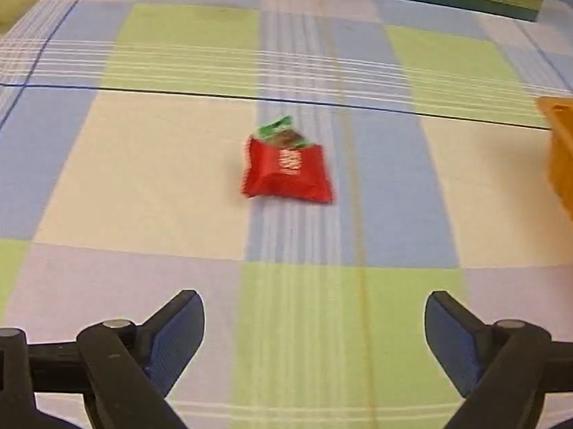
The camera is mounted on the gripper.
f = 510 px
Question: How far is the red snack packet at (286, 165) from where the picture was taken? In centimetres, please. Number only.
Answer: 35.5

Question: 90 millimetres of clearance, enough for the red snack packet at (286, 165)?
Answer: yes

